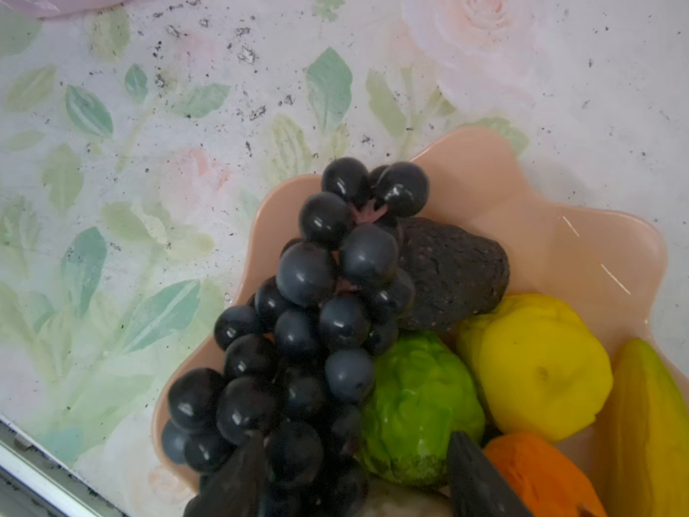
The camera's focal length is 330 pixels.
1. For this image, determine the depth of the banana @ <645, 440>.
(A) 30.5 cm
(B) 14.3 cm
B
2. Let me know the depth of the spot at pixel <656, 50>.
(A) 87.5 cm
(B) 166.0 cm
(C) 46.1 cm
(D) 24.3 cm
D
3. Would you say the spot at pixel <141, 378> sits under 10 cm away from the camera?
(A) Yes
(B) No
B
4. I want the depth gap: how far behind the spot at pixel <542, 326> is the spot at pixel <172, 269>?
(A) 6.3 cm
(B) 9.7 cm
A
5. Can you tell if the spot at pixel <70, 315> is more than 9 cm away from the camera?
(A) Yes
(B) No
A
6. Estimate how far the spot at pixel <172, 269> lies from the banana @ <645, 440> in the physical scene.
(A) 25.7 cm
(B) 12.7 cm
A
